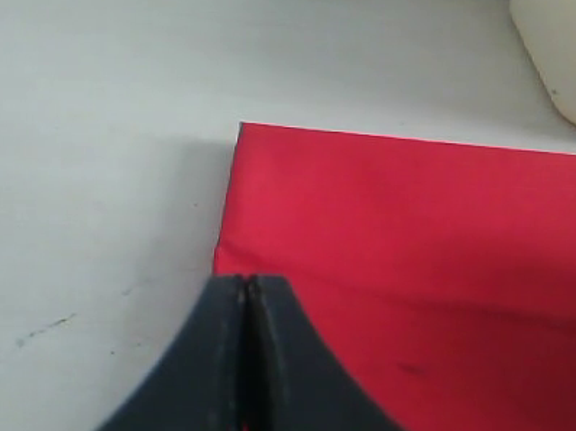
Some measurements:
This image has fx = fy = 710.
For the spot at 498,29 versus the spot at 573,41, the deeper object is the spot at 498,29.
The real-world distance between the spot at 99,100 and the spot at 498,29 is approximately 34.8 cm.
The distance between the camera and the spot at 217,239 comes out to 37.7 cm.
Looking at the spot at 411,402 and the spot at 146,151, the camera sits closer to the spot at 411,402.
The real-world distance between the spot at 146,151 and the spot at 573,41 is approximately 29.3 cm.
